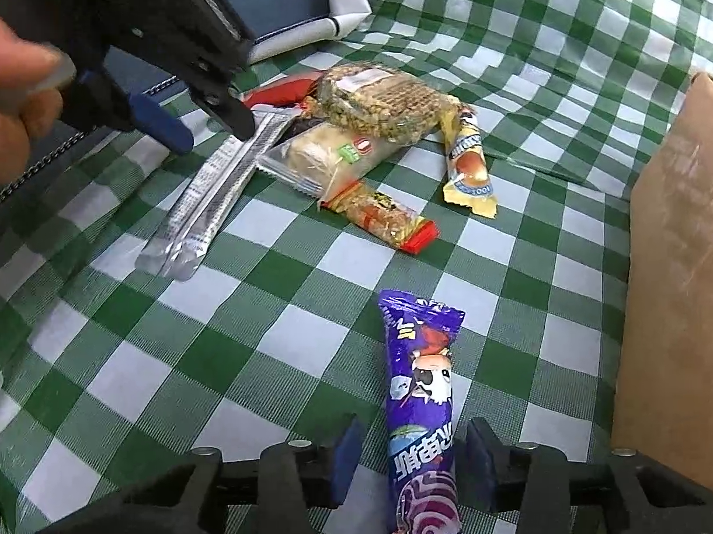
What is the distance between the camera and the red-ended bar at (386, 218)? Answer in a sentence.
The distance between the lens and the red-ended bar at (386, 218) is 24.1cm.
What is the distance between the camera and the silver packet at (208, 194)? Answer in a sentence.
The distance between the lens and the silver packet at (208, 194) is 23.0cm.
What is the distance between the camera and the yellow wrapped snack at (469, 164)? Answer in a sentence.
The distance between the lens and the yellow wrapped snack at (469, 164) is 27.7cm.
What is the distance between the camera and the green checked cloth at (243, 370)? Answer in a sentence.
The distance between the lens and the green checked cloth at (243, 370) is 18.1cm.
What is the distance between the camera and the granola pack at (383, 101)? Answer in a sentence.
The distance between the lens and the granola pack at (383, 101) is 24.8cm.
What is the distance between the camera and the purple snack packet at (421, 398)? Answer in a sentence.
The distance between the lens and the purple snack packet at (421, 398) is 14.0cm.
